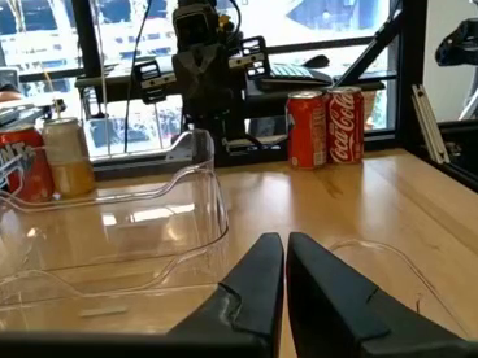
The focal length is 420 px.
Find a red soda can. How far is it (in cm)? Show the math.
Position in the image: (304, 104)
Opposite edges: (305, 91), (308, 167)
Apparent size = √((308 − 305)² + (167 − 91)²) = 76 px
True size ≈ 12.7 cm
Depth = focal length × true size ÷ apparent size = 420 × 12.7 ÷ 76 = 70.2 cm
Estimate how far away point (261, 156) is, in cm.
77.7
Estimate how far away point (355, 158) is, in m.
0.72
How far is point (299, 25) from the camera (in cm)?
306.4
